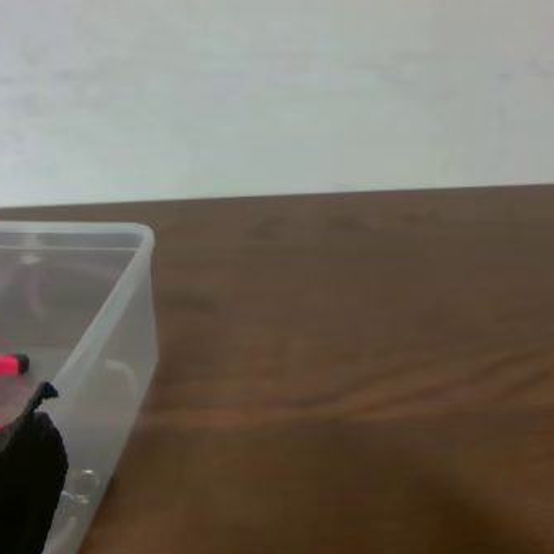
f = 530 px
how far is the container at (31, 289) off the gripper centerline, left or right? Close to 20.0cm to the left.
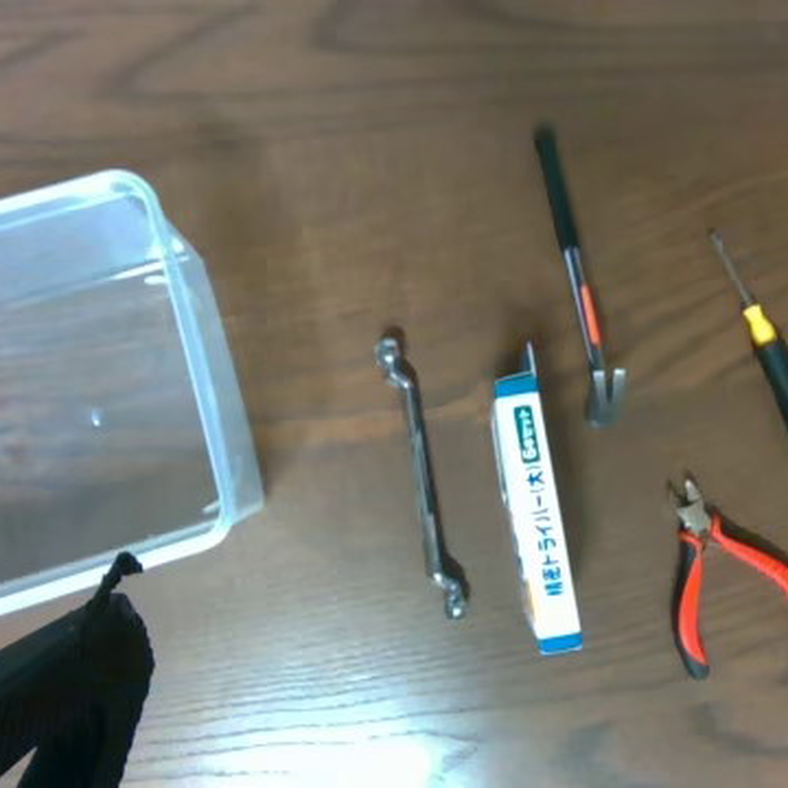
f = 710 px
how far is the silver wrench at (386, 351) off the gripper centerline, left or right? Close to 5.2cm to the left.
